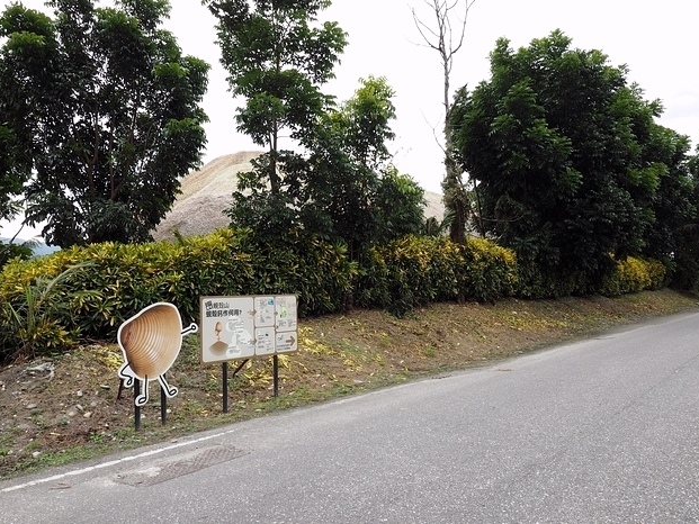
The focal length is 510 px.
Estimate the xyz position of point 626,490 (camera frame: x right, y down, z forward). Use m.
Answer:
(1.83, 1.51, 3.33)

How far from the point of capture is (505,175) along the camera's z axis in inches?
642

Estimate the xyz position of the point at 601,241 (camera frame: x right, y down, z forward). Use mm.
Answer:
(8086, -669, 16174)

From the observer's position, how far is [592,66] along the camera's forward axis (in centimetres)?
1538

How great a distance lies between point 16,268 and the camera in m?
7.23

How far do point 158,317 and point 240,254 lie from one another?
3.27 metres

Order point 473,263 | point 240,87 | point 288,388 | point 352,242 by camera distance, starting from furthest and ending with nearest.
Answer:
point 473,263 → point 352,242 → point 240,87 → point 288,388

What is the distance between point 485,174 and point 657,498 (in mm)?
14798

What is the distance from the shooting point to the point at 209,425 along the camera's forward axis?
5649 mm

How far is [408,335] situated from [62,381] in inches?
270

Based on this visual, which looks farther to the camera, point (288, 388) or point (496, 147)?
point (496, 147)

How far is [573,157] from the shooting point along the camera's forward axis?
1591cm

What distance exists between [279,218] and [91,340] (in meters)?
3.60

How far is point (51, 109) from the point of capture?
893cm

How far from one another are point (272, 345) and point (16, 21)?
7.25 meters

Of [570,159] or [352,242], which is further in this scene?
[570,159]

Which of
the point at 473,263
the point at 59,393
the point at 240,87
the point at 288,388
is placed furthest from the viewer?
the point at 473,263

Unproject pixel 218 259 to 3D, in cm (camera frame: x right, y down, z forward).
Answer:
(-219, -5, 851)

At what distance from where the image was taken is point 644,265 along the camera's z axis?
25.9 m

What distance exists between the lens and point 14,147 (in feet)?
29.6

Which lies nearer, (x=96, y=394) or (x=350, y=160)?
(x=96, y=394)

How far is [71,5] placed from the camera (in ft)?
29.9

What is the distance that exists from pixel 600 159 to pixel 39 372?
15796 mm
